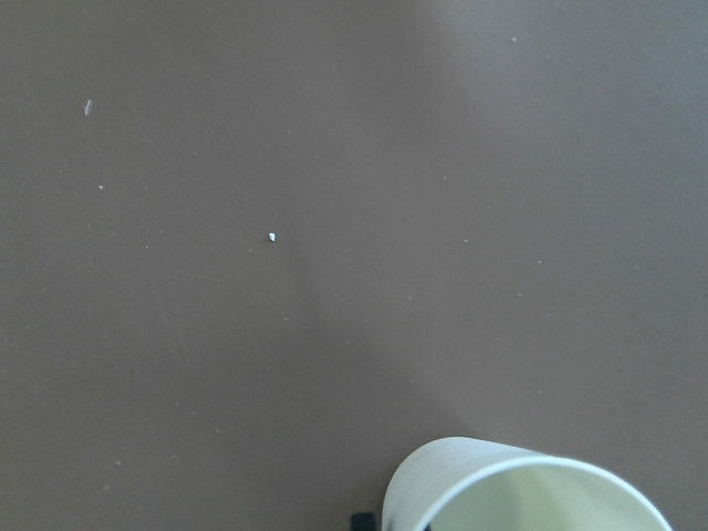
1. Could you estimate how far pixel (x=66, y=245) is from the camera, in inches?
8.6
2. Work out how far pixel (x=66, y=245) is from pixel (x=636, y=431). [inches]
9.8
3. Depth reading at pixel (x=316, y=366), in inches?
8.3
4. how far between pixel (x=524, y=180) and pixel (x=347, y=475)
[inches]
5.6
